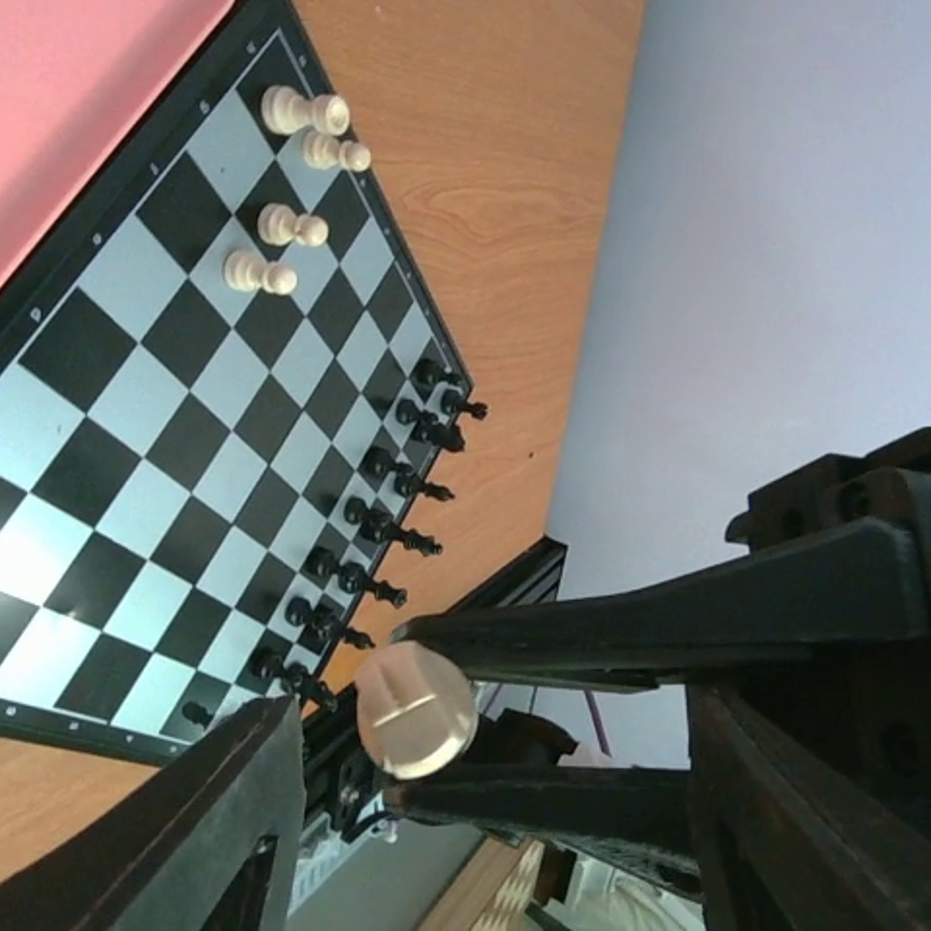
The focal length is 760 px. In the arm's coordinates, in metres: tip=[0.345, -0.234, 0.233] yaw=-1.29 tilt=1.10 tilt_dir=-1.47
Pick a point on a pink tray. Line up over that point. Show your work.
Pink tray: pixel (10, 97)
Where the gripper would land: (468, 729)
Offset right in the image ~ 0.099 m (measured parallel to the ground, though from here the point appears left of the landing spot)
Offset up in the image ~ 0.051 m
Image right, in the arm's axes = (cos(yaw), sin(yaw)) = (cos(-1.29), sin(-1.29)) = (0.277, -0.961)
Image up, in the arm's axes = (-sin(yaw), cos(yaw)) = (0.961, 0.277)
Move = offset right * image right + offset up * image up = 0.099 * (0.277, -0.961) + 0.051 * (0.961, 0.277) = (0.076, -0.081) m
Target = tip + move = (0.345, -0.234) + (0.076, -0.081) = (0.421, -0.315) m
Distance to move = sqrt(0.076**2 + (-0.081)**2) = 0.111 m
Already lined up (within 0.02 m)? 0.111 >= 0.02, so no
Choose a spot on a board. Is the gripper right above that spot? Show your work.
Board: pixel (119, 474)
Where the gripper would land: (468, 729)
Offset right in the image ~ 0.088 m (measured parallel to the ground, though from here the point appears left of the landing spot)
Offset up in the image ~ -0.075 m (measured parallel to the ground, though from here the point appears above the landing spot)
Image right, in the arm's axes = (cos(yaw), sin(yaw)) = (cos(-1.29), sin(-1.29)) = (0.277, -0.961)
Image up, in the arm's axes = (-sin(yaw), cos(yaw)) = (0.961, 0.277)
Move = offset right * image right + offset up * image up = 0.088 * (0.277, -0.961) + (-0.075) * (0.961, 0.277) = (-0.048, -0.105) m
Target = tip + move = (0.345, -0.234) + (-0.048, -0.105) = (0.297, -0.339) m
Distance to move = sqrt((-0.048)**2 + (-0.105)**2) = 0.115 m
Lined up (within 0.02 m)? 0.115 >= 0.02, so no
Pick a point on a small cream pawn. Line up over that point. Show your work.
Small cream pawn: pixel (282, 227)
Where the gripper would land: (468, 729)
Offset right in the image ~ 0.177 m (measured parallel to the ground, though from here the point appears left of the landing spot)
Offset up in the image ~ -0.005 m (measured parallel to the ground, though from here the point appears above the landing spot)
Image right, in the arm's axes = (cos(yaw), sin(yaw)) = (cos(-1.29), sin(-1.29)) = (0.277, -0.961)
Image up, in the arm's axes = (-sin(yaw), cos(yaw)) = (0.961, 0.277)
Move = offset right * image right + offset up * image up = 0.177 * (0.277, -0.961) + (-0.005) * (0.961, 0.277) = (0.044, -0.171) m
Target = tip + move = (0.345, -0.234) + (0.044, -0.171) = (0.389, -0.405) m
Distance to move = sqrt(0.044**2 + (-0.171)**2) = 0.177 m
Already lined up (within 0.02 m)? 0.177 >= 0.02, so no
